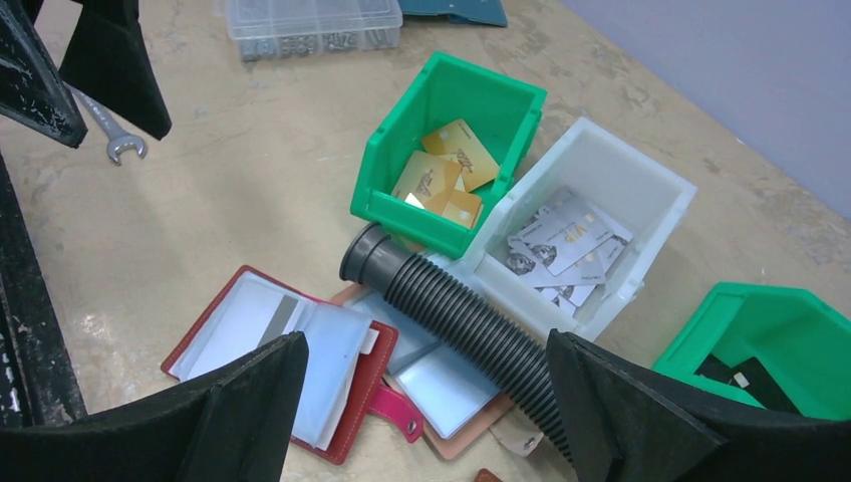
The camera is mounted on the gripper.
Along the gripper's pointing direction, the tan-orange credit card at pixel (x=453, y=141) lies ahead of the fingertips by 34 cm.
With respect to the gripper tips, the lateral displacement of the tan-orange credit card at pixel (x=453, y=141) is 3 cm right.
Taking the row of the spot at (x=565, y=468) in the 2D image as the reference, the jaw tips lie above it.
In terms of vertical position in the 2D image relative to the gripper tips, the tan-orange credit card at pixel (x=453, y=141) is further up.
